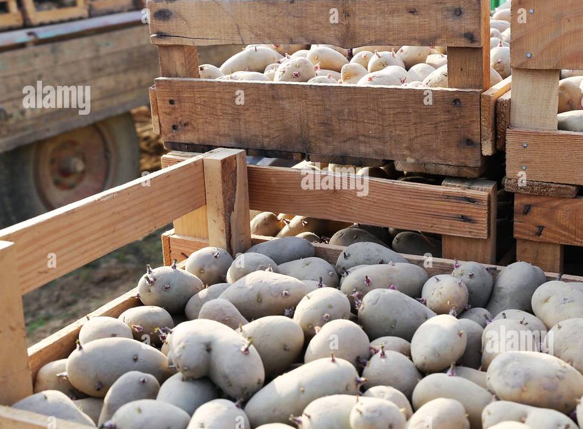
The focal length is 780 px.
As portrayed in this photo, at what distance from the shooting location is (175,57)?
3.26 metres

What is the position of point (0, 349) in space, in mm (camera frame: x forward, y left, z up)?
(2115, 769, -356)

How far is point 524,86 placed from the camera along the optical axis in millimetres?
2611

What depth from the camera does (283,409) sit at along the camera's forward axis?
1992 millimetres

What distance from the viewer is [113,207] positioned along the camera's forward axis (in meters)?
2.66

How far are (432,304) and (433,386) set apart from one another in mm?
493

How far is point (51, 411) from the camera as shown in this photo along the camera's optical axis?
205 cm

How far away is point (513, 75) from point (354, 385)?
4.05 feet

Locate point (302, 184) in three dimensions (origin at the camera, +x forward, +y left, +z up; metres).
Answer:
(3.08, -0.04, 0.12)

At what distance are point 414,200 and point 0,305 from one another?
4.79 feet

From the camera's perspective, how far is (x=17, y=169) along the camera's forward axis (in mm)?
6582

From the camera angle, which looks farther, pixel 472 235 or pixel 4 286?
pixel 472 235

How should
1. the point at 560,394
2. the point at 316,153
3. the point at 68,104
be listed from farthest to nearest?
the point at 68,104
the point at 316,153
the point at 560,394

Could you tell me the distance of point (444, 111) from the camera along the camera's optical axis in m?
2.73

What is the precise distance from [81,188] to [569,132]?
5.57 meters

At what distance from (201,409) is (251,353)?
0.71 ft

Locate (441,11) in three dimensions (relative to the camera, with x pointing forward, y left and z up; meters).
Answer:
(2.61, -0.51, 0.69)

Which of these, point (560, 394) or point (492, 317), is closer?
point (560, 394)

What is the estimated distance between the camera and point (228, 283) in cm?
267

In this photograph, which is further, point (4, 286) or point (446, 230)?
point (446, 230)

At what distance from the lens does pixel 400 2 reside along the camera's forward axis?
2.68 metres

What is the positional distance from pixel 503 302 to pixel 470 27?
919 mm

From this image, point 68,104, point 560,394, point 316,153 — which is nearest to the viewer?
point 560,394
